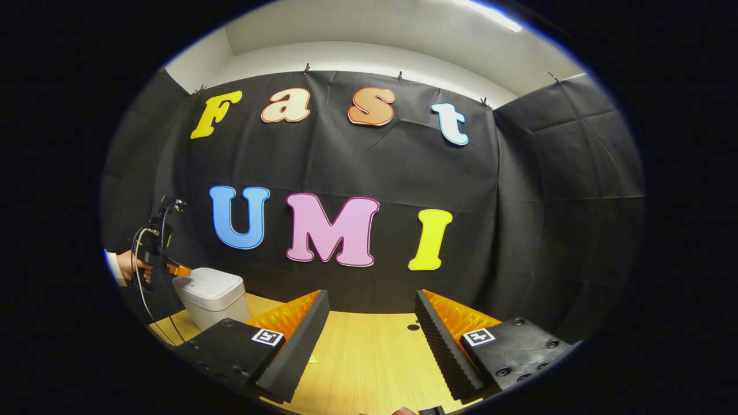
Estimate the camera's range to the surface at <369, 158>. In cm, please. Return JSON.
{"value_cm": 78.3}
When you look at this photo, can you tell me which of the two, the surface at <443, 110> or the surface at <350, 328>, is positioned farther away from the camera that took it? Return JSON.
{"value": "surface at <443, 110>"}
Measure how far the surface at <394, 109> and the surface at <369, 158> are from each other. In cm, please. Return JSON.
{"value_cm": 33.6}
What's the depth of the surface at <439, 138> in this frame? In cm, please. Return JSON.
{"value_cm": 80.3}
What's the depth to the surface at <386, 121>? In cm, please. Return JSON.
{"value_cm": 78.9}
How far off is the surface at <418, 257> from whoever took this picture? In cm, please. Return JSON.
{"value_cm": 82.4}
Is the gap between the camera and the surface at <394, 109> smaller than 100 cm? Return JSON.
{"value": true}
Let me check the distance from the surface at <386, 121> to the surface at <439, 138>. In cm, please. Return JSON.
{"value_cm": 27.4}
